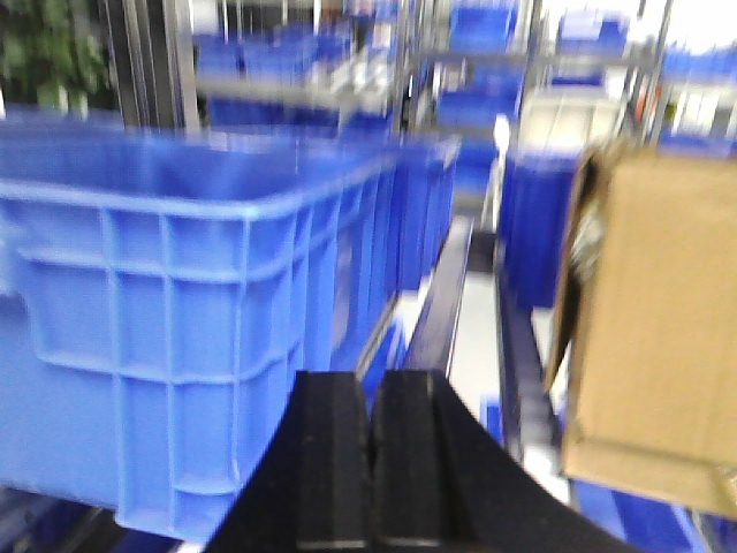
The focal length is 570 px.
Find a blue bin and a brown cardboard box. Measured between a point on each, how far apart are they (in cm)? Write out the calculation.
Blue bin: pixel (174, 298), depth ≈ 23.1 cm
Brown cardboard box: pixel (655, 322), depth ≈ 29.6 cm
Difference across the image ≈ 22.8 cm
Depth difference = 29.6 - 23.1 = 6.5 cm
Straight-line distance = √(difference across the image² + depth difference²) = √(22.8² + 6.5²) = 23.7 cm
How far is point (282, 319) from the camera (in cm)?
27.1
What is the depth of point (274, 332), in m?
0.271
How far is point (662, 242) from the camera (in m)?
0.287
